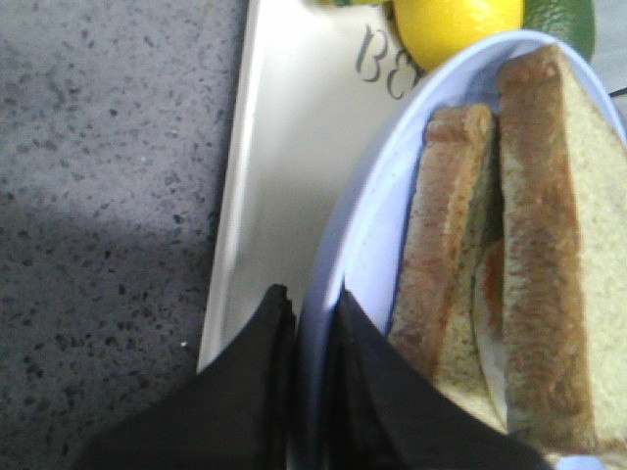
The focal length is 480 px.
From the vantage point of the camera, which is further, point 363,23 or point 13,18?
point 363,23

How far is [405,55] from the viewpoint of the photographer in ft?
0.772

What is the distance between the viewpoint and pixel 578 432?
0.117 m

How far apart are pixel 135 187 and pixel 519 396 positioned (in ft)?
0.397

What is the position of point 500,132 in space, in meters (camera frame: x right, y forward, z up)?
(0.063, 0.164, 0.027)

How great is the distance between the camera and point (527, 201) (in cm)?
14.7

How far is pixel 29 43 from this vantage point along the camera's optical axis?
4.98 inches

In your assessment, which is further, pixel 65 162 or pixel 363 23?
pixel 363 23

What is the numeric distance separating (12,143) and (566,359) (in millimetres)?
149

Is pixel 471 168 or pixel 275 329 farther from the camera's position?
pixel 471 168

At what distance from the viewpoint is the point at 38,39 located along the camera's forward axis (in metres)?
0.128

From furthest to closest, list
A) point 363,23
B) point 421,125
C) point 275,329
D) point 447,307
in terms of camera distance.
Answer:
point 363,23
point 421,125
point 447,307
point 275,329

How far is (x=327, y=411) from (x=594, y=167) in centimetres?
11.2

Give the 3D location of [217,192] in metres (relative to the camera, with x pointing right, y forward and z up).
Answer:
(-0.032, 0.160, 0.007)

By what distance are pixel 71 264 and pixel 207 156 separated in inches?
2.13

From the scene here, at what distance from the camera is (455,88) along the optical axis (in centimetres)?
17.0

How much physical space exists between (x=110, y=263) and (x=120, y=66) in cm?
5.8

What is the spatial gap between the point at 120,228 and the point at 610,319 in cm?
13.8

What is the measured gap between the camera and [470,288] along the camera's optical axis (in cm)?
15.2

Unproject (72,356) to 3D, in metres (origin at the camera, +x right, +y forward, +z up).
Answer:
(-0.062, 0.124, -0.037)

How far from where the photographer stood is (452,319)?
14.6 cm

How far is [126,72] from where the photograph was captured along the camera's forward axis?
144mm

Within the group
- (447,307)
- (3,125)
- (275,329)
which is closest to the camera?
(275,329)
